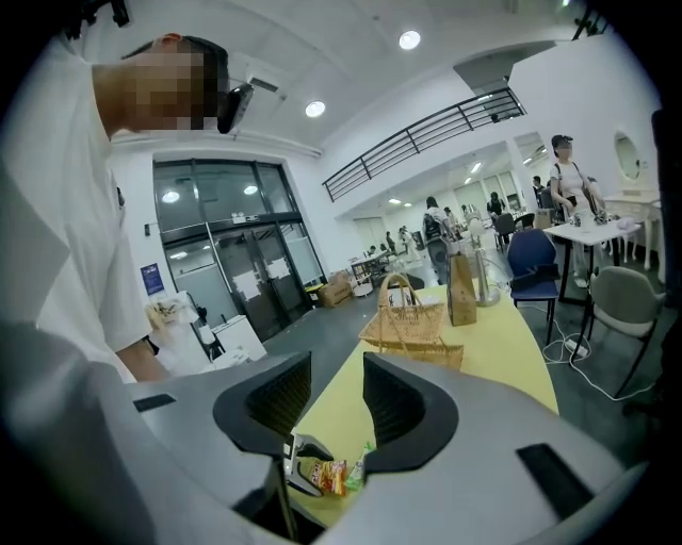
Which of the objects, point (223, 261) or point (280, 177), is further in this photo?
point (280, 177)

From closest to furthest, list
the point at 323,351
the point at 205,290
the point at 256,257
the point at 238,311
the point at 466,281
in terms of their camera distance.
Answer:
1. the point at 466,281
2. the point at 323,351
3. the point at 205,290
4. the point at 238,311
5. the point at 256,257

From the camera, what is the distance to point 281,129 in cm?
349.7

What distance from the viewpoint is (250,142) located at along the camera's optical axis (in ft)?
10.290

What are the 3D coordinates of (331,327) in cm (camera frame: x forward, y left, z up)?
(285.8, 12.2, -96.8)

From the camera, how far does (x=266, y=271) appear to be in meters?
3.502

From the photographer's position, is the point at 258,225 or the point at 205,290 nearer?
the point at 205,290

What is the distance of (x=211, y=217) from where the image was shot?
279.0cm

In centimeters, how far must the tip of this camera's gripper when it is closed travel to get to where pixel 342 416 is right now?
45.6

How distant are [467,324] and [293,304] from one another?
147.73 inches

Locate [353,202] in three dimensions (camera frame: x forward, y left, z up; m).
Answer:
(4.646, -0.444, 2.180)

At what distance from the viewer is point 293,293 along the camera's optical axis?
3.920m

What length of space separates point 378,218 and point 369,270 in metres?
4.300

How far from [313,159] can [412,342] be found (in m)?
6.282

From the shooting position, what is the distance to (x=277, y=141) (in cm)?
348.8

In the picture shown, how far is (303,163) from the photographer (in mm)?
4493

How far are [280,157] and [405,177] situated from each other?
11.462 feet

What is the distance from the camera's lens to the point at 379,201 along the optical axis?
4.981m

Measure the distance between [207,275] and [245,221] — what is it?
1395 millimetres

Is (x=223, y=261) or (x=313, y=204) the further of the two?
(x=313, y=204)

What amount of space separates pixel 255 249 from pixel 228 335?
193.7 cm

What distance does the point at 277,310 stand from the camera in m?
3.520

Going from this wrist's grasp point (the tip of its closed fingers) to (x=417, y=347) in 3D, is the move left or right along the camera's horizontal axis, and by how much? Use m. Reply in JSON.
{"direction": "right", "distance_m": 0.171}

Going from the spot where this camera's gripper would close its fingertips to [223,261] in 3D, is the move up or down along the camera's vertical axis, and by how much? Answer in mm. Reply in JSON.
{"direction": "up", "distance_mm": 315}

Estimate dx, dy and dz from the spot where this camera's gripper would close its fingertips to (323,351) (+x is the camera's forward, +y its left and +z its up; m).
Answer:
(2.101, 0.214, -1.074)

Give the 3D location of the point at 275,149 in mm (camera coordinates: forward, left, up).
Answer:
(3773, 1809, 3588)

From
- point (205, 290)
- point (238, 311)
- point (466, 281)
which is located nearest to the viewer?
point (466, 281)
